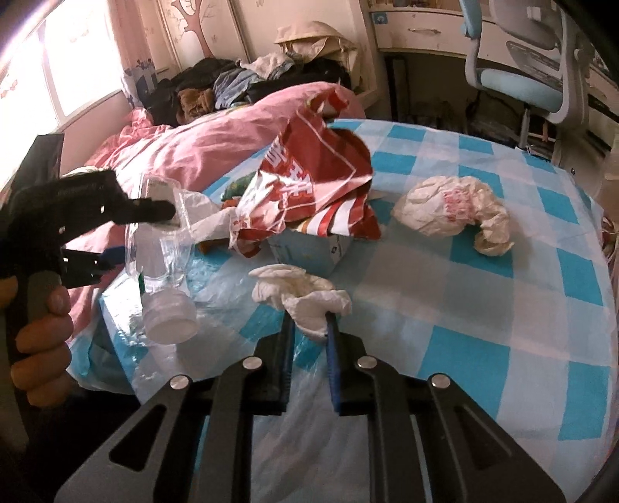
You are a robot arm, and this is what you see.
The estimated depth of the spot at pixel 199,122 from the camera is 62 cm.
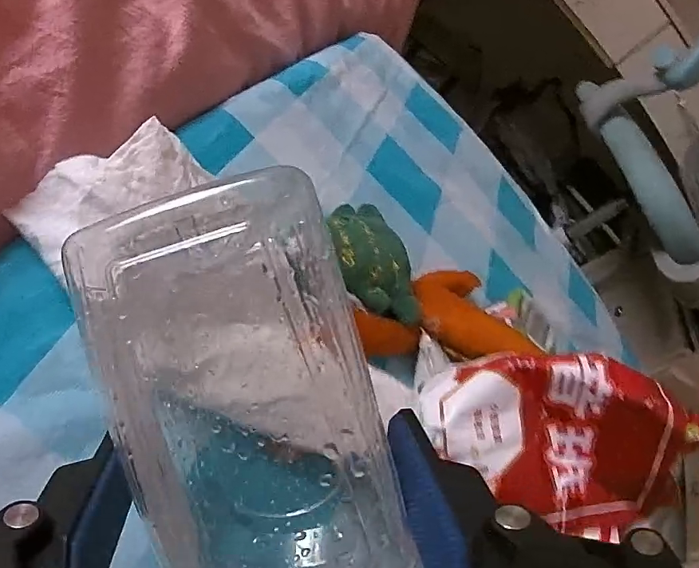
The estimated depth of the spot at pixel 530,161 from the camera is 134 cm.
